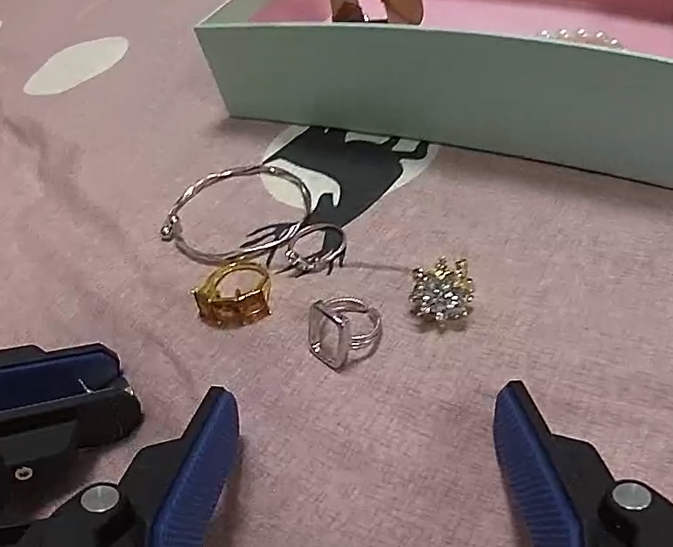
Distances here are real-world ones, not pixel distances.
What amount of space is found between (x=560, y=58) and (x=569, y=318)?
0.257 feet

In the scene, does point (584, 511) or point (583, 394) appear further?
point (583, 394)

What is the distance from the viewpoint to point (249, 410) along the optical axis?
0.137 meters

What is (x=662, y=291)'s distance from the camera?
133mm

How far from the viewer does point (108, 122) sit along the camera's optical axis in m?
0.242

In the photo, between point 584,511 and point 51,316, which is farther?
point 51,316

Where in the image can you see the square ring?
(340, 334)

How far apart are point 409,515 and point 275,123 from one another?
0.565 ft

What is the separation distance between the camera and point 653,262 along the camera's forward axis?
14.0cm

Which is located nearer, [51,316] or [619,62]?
[619,62]

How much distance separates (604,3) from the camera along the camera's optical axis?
0.242m

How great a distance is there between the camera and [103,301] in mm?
172

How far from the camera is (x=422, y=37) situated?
6.39 inches

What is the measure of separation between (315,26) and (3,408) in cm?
16.3

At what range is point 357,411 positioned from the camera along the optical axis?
0.132 m

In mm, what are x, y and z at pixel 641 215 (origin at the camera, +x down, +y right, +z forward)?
(-18, 98, 153)

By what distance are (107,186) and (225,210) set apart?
6.1 cm

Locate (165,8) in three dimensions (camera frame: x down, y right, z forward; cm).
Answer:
(-17.9, -11.9, 32.1)

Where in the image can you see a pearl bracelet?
(580, 36)
